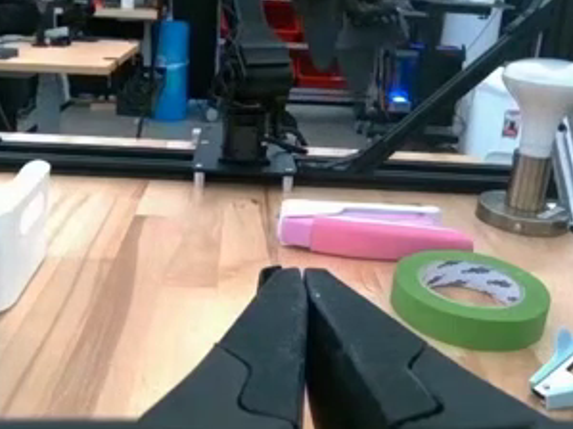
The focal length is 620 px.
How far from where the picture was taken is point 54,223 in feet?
1.972

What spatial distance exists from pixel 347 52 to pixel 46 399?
361 millimetres

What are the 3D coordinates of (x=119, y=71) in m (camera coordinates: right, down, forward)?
(-0.612, -0.522, 2.217)

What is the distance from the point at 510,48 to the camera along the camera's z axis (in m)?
0.728

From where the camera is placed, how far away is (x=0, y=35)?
2.274 m

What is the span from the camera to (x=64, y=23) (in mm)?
2358

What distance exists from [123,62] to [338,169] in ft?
5.204

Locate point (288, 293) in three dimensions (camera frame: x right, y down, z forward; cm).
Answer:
(0.0, 1.2, 9.3)

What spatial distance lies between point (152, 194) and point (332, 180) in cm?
22.2

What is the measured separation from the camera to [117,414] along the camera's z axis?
35.7 cm

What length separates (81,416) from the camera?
1.154 ft

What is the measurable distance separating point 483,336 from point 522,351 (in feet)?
0.098

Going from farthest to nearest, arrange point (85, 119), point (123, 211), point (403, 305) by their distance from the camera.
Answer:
point (85, 119) → point (123, 211) → point (403, 305)

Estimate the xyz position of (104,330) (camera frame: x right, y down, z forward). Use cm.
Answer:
(-13.0, 8.2, 43.5)

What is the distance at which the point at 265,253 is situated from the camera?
57.7 cm

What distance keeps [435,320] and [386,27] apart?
253mm

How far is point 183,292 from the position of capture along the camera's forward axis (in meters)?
0.495

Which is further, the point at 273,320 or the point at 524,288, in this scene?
the point at 524,288

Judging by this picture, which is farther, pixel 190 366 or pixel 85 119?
pixel 85 119

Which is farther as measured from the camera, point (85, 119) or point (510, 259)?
point (85, 119)

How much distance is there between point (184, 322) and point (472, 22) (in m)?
3.656

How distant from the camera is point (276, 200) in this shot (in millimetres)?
712

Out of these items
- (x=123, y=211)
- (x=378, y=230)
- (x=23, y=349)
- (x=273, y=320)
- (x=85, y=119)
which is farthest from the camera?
(x=85, y=119)
